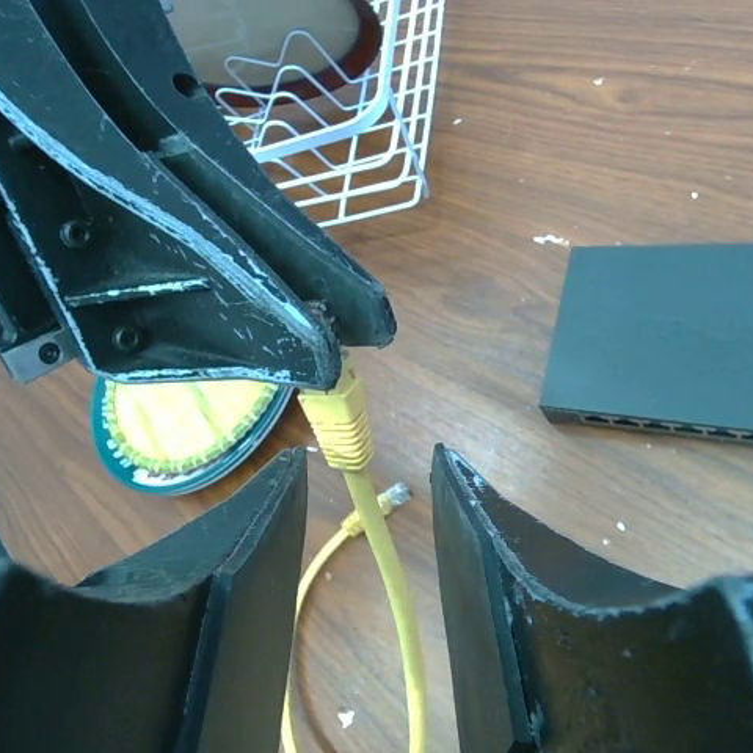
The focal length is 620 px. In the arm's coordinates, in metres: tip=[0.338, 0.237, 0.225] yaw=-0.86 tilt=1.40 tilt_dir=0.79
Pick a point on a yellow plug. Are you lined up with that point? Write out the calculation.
Yellow plug: at (345, 429)
Spot straight below the gripper: (365, 460)
Error right in the picture ≈ 0.000 m
Error up in the picture ≈ 0.004 m
Picture right, in the arm's axes = (cos(yaw), sin(yaw)) = (cos(-0.86), sin(-0.86)) = (0.652, -0.758)
Picture up, in the arm's axes = (-sin(yaw), cos(yaw)) = (0.758, 0.652)
Move = error right × picture right + error up × picture up = 0.000 × (0.652, -0.758) + 0.004 × (0.758, 0.652) = (0.003, 0.003) m
Goal = tip + move = (0.338, 0.237) + (0.003, 0.003) = (0.341, 0.240) m
Distance to move = √(0.003² + 0.003²) = 0.004 m
Lined up (within 0.02 m)? 0.004 < 0.02, so yes
